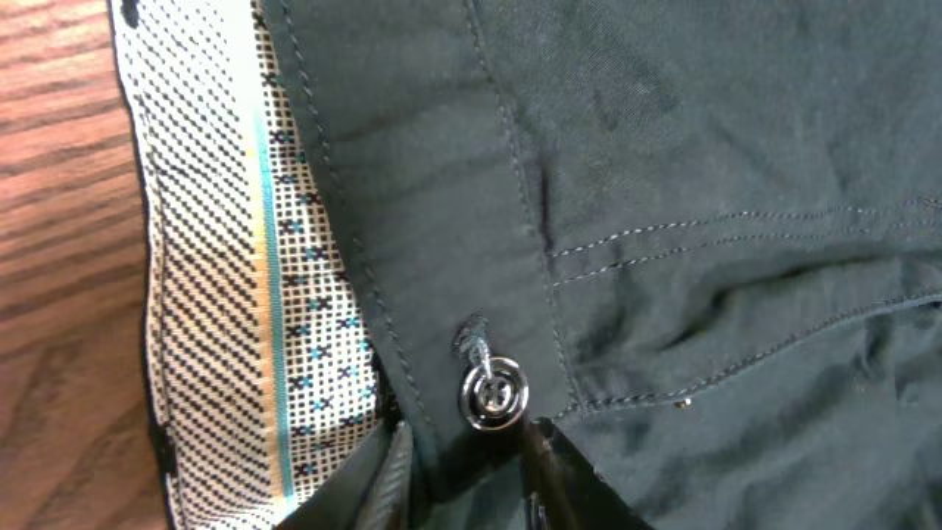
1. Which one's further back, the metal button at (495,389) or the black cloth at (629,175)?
Looks like the black cloth.
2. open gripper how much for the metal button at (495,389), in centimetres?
I'd estimate 1.4 centimetres.
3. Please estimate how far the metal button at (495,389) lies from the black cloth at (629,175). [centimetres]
The distance is about 6.4 centimetres.
